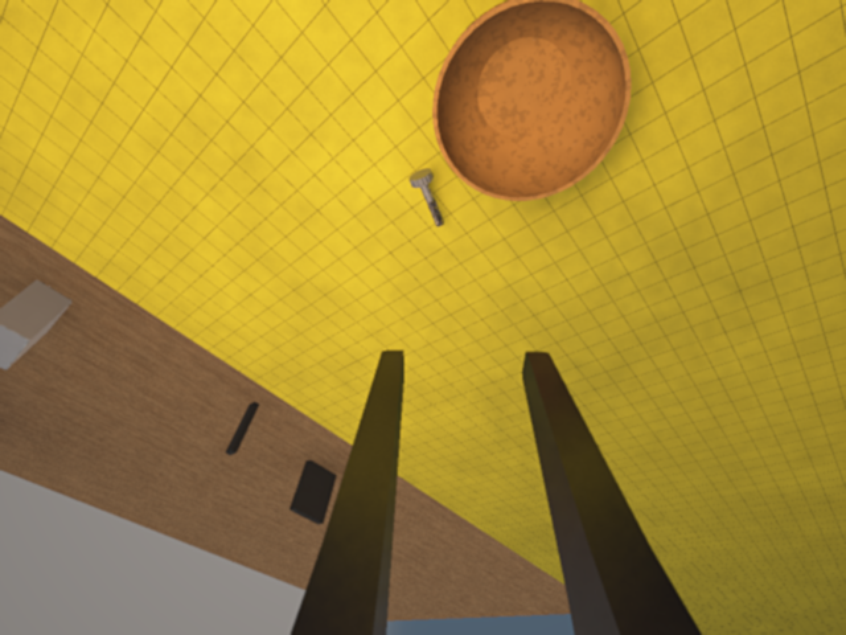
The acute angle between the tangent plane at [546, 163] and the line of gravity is 32 degrees.
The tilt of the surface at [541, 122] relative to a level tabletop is 1 degree.
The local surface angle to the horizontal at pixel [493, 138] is 41 degrees.
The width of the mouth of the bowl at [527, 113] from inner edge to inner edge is 0.082m.
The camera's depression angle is 46 degrees.
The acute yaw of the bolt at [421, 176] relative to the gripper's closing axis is 69 degrees.
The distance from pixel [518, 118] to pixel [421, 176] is 0.062m.
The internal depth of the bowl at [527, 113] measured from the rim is 0.034m.
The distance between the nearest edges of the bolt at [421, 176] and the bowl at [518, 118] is 0.028m.
